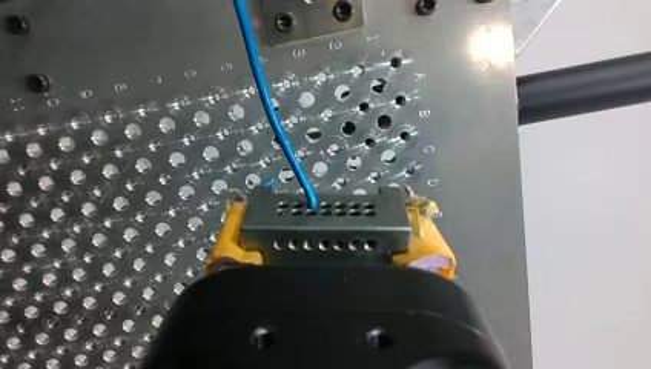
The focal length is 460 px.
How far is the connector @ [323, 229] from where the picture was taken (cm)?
Depth: 11.7cm.
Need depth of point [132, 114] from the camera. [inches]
About 10.4in from the camera.
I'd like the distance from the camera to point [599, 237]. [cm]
About 31.4cm.
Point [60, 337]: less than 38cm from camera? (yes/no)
Yes.
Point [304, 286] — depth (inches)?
Looks like 3.4in.
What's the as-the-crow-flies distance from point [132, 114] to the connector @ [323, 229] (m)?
Estimated: 0.191m.
